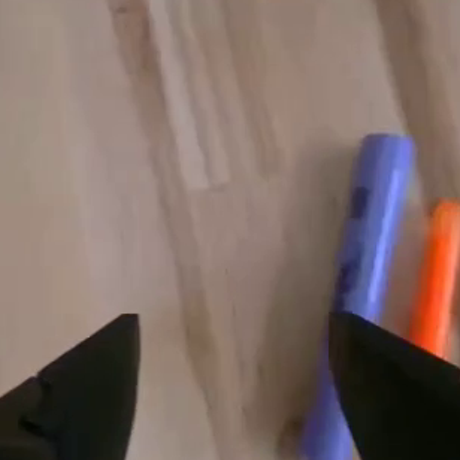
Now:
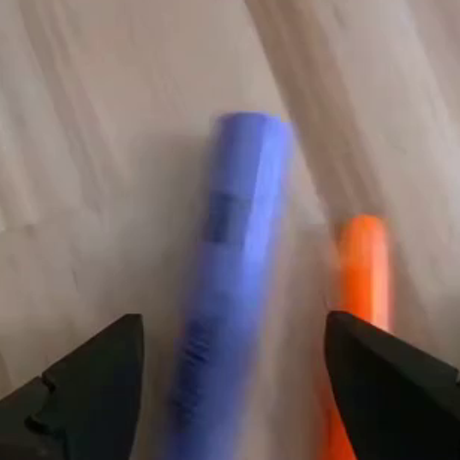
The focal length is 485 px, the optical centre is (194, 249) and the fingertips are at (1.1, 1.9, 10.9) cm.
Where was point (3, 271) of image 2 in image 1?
[208, 218]
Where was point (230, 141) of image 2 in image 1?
[373, 154]
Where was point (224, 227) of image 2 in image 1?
[364, 209]
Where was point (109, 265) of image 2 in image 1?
[275, 220]
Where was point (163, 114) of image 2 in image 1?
[321, 130]
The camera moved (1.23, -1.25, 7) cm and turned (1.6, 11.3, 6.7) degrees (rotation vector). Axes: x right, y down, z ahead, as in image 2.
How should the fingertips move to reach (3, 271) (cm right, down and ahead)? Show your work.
Match in image 1: (208, 218)
Lens distortion: small
With the camera's turn undone = (208, 218) rotated by (-1.6, -11.3, -6.7) degrees = (109, 235)
Disparity in x = 109 − 3 = 106 px
Pixels from centre = 109 − 194 = -85 px
Depth = (focal length × move right − pixels from centre × move ahead) ÷ disparity = (485 × 1.23 − (-85) × 7) ÷ 106 = (596.55 − (-595)) ÷ 106 = 1191.55 ÷ 106 = 11.2 cm
Right of the camera = (x − centre x) × depth ÷ focal length = (3 − 194) × 11.2 ÷ 485 = -4.4 cm
Down from the camera = (y − centre y) × depth ÷ focal length = (271 − 249) × 11.2 ÷ 485 = 0.5 cm
From the fingertips = (right, down, depth) − fingertips = (-4.4, 0.5, 11.2) − (1.1, 1.9, 10.9) = (-5.5, -1.4, 0.3) cm
Would closing now pinch that exact spot? no
